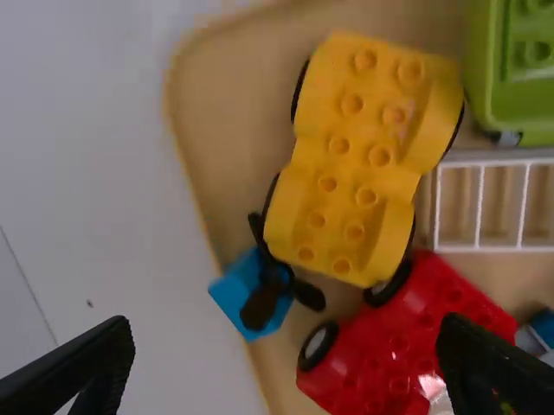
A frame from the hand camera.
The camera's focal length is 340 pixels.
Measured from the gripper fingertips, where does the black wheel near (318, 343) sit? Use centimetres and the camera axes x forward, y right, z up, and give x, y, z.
7.0, 1.6, -3.1
